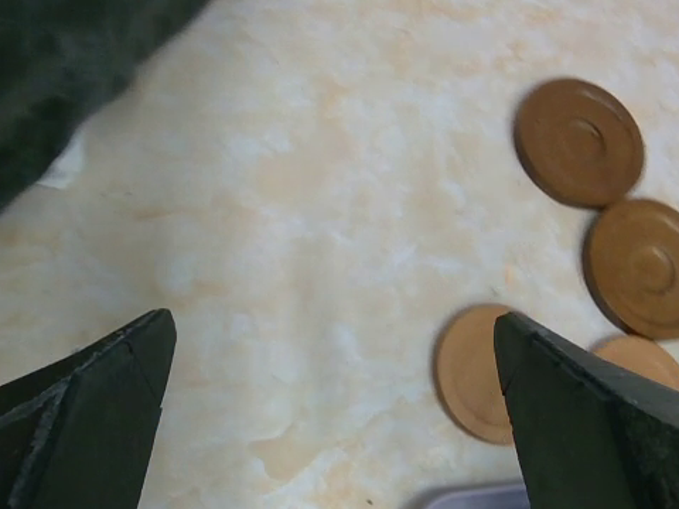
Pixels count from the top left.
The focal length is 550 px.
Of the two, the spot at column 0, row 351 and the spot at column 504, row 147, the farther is the spot at column 504, row 147.
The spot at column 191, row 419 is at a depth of 316 mm.
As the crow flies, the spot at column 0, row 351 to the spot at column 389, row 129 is 287 mm.
